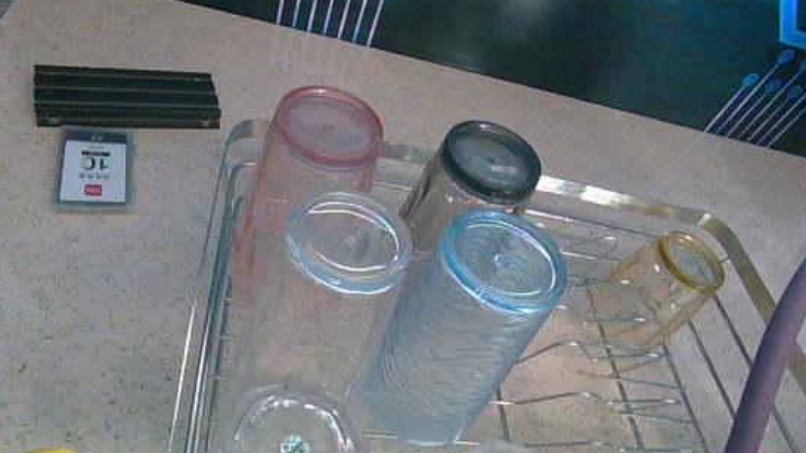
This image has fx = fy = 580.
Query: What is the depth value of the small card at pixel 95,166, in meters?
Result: About 0.449 meters
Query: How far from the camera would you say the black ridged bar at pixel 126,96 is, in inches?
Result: About 19.6 inches
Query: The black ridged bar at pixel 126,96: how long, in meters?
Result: About 0.150 meters
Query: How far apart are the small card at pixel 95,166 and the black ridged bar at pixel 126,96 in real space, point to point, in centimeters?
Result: About 8.5 centimeters
